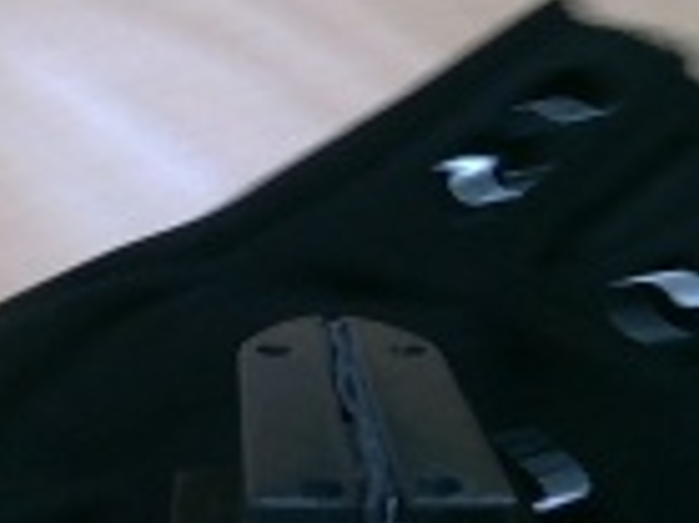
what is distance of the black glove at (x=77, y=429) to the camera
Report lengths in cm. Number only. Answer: 15.2
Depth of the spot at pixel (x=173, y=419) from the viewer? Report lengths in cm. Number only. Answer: 15.6
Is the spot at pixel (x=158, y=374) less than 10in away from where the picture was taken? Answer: yes
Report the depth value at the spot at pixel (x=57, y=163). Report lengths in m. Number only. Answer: 0.173
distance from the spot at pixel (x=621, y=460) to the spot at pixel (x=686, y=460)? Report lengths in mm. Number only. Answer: 9
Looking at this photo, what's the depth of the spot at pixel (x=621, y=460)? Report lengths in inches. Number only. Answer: 6.3
